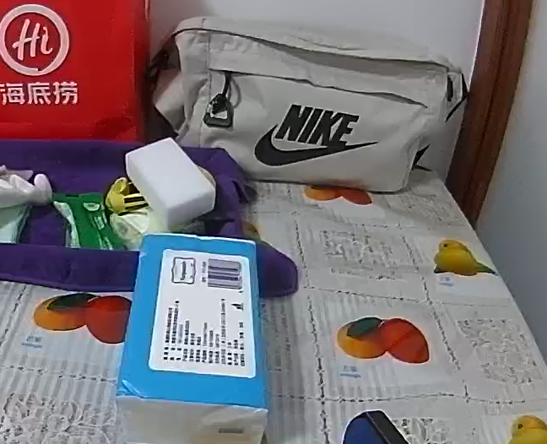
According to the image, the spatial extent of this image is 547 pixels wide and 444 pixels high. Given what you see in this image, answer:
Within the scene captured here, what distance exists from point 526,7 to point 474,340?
482 millimetres

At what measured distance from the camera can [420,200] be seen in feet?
2.129

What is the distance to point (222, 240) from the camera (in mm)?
400

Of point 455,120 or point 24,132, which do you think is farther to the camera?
point 455,120

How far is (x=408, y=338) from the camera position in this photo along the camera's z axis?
17.03 inches

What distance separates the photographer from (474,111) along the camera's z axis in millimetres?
751

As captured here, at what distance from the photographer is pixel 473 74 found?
0.743 metres

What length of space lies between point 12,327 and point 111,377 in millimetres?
94

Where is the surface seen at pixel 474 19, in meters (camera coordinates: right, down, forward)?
(0.318, -0.297, 0.700)

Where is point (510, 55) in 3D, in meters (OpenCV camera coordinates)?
(0.358, -0.240, 0.679)

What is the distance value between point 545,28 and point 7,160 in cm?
72.5

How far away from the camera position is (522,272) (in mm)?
686

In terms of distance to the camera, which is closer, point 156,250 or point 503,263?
point 156,250

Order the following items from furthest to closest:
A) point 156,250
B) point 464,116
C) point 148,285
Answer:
point 464,116 > point 156,250 > point 148,285

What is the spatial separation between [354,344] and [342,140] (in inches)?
10.27

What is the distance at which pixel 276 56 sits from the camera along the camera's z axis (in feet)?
1.863

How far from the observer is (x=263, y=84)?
0.567 meters
